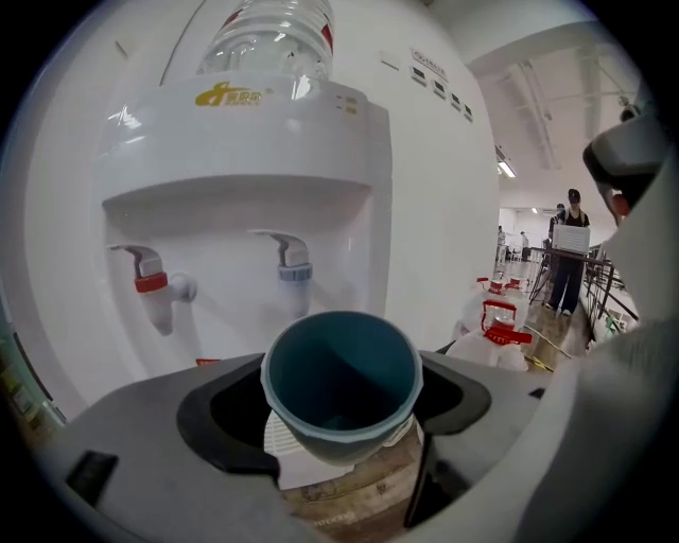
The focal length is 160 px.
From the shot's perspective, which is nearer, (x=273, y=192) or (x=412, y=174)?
(x=273, y=192)

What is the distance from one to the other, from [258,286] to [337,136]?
0.15 metres

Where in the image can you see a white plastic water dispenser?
(244, 159)

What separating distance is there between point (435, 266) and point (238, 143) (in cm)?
70.5

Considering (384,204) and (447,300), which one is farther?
(447,300)

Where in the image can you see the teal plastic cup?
(342, 386)

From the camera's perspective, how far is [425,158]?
19.20 inches

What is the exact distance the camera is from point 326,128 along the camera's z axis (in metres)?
0.10

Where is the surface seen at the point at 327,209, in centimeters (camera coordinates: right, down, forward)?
(-1.2, -5.8, 14.1)

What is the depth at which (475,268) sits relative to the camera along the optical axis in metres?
0.78

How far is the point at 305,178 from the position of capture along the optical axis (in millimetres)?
111

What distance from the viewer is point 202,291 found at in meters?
0.12

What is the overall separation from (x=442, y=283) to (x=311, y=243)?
707 mm

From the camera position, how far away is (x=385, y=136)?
12.5cm

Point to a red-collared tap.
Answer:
[152, 286]

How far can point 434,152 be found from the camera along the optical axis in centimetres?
49.8

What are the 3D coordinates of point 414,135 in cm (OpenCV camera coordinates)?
(26.9, -50.2, 44.8)

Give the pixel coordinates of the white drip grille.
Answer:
(279,451)

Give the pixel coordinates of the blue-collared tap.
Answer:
[294,265]

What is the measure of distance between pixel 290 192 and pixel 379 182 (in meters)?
0.08

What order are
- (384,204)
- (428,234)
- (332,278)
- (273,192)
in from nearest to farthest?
1. (273,192)
2. (384,204)
3. (332,278)
4. (428,234)

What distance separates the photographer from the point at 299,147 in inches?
3.91
